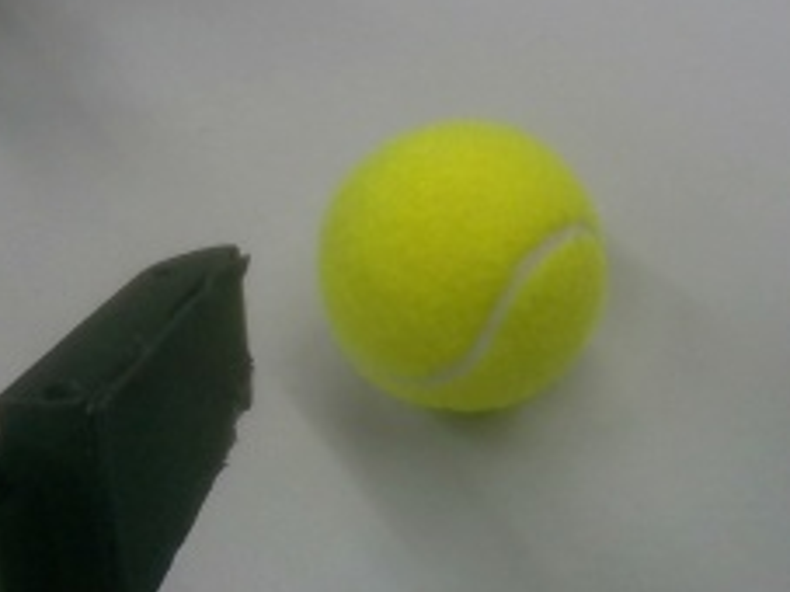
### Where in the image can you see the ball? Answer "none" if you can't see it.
(464, 266)

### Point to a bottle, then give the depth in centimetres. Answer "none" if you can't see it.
none

